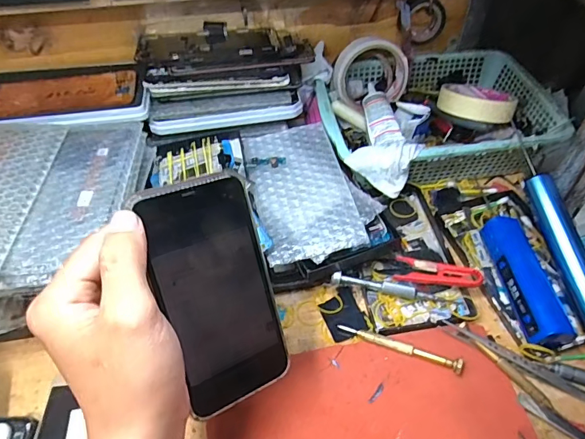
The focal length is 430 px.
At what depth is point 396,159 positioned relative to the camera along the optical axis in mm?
429

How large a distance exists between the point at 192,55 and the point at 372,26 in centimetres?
22.4

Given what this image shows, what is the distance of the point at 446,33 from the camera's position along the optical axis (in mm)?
535

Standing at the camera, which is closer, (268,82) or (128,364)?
(128,364)

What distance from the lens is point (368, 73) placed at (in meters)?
0.553

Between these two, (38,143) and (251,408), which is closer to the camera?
(251,408)

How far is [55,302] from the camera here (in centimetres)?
22.8

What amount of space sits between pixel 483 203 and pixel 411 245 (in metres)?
0.105

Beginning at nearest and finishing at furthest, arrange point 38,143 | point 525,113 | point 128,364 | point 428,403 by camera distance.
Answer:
point 128,364
point 428,403
point 38,143
point 525,113

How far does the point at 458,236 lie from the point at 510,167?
119mm

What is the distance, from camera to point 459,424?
33.2 cm

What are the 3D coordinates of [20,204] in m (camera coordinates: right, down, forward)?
(-0.215, -0.012, 0.352)

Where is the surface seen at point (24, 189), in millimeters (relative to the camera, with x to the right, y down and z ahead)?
(-217, -24, 361)

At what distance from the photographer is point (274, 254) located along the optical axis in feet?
1.250

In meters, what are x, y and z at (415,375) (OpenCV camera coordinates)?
(0.104, 0.132, 0.357)

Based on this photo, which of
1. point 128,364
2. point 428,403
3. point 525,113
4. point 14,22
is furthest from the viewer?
point 525,113

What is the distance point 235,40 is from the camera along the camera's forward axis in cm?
50.8

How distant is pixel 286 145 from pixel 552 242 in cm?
28.3

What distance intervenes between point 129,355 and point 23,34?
16.57 inches

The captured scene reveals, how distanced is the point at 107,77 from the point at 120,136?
12.0cm

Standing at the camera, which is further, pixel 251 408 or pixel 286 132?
pixel 286 132

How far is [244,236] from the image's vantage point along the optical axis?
286 mm

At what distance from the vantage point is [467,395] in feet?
1.132
